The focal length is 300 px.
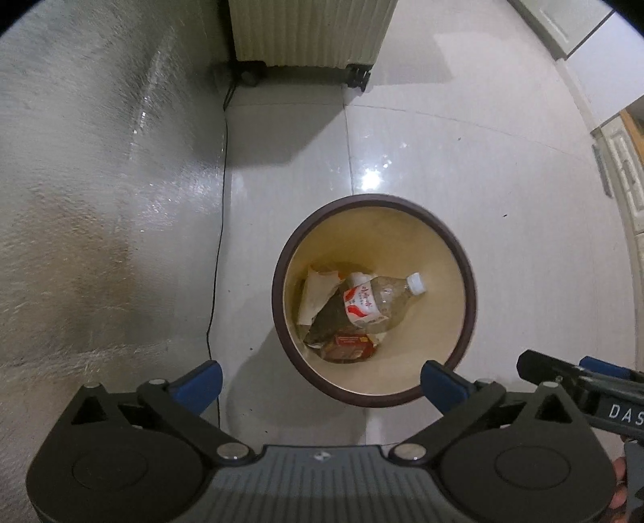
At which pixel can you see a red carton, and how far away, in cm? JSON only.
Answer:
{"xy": [349, 346], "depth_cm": 49.6}

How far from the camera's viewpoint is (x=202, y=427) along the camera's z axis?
69 millimetres

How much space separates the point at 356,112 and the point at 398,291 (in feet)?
1.580

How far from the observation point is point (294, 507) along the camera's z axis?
0.145ft

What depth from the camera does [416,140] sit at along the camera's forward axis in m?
0.645

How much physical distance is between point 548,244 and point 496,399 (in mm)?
837

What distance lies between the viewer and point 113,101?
156mm

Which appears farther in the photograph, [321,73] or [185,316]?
[321,73]

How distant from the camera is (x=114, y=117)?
0.165 m

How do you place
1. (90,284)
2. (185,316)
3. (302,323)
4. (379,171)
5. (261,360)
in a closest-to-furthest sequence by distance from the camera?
(90,284)
(185,316)
(302,323)
(261,360)
(379,171)

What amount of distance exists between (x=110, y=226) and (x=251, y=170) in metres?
0.455

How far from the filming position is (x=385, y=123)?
0.641m

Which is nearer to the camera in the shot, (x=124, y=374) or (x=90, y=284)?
(x=90, y=284)

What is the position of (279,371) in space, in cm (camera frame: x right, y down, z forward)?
(-8.0, 14.8, 55.4)

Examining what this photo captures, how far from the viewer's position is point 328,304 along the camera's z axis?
47.5 cm

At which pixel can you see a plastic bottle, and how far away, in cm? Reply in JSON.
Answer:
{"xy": [382, 300], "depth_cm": 44.2}

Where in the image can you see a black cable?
(220, 240)

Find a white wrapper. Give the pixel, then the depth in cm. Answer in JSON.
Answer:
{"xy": [316, 296], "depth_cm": 47.4}

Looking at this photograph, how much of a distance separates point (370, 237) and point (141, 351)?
327 mm

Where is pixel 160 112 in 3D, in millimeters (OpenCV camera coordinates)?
(-175, -198, 248)

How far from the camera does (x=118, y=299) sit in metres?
0.208
